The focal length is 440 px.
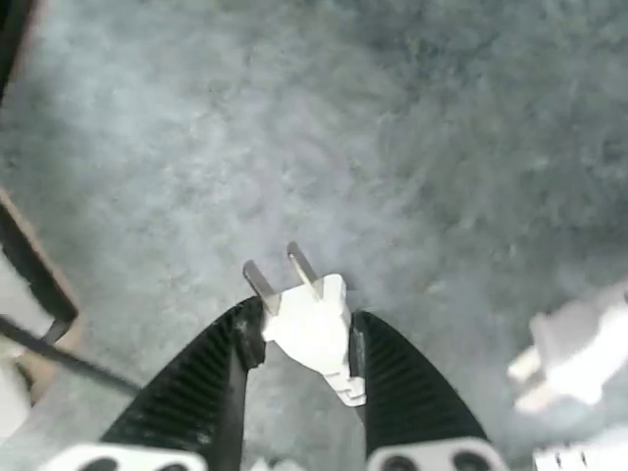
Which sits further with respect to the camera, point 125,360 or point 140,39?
point 125,360

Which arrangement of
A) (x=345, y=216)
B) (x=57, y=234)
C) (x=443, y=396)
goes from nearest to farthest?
(x=443, y=396)
(x=345, y=216)
(x=57, y=234)

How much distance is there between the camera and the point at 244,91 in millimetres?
105

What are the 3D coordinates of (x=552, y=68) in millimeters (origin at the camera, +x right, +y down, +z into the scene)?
(47, -34, 91)

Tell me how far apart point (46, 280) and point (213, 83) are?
0.319ft

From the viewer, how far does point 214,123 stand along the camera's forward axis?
111 mm

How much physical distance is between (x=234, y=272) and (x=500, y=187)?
78mm

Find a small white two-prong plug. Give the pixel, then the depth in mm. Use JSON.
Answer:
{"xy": [314, 330], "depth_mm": 118}

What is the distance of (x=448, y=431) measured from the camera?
79mm

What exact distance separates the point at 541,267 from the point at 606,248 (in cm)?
1.5

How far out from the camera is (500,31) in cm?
8.9

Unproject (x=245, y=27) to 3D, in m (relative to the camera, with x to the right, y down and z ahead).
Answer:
(-0.017, -0.046, 0.098)

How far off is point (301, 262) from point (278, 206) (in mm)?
18

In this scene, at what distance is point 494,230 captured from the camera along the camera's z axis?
0.111 m

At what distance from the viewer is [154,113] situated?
113 mm

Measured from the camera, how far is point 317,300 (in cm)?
11.8

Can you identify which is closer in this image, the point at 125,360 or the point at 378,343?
the point at 378,343

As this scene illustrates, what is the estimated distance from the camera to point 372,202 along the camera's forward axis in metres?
0.114
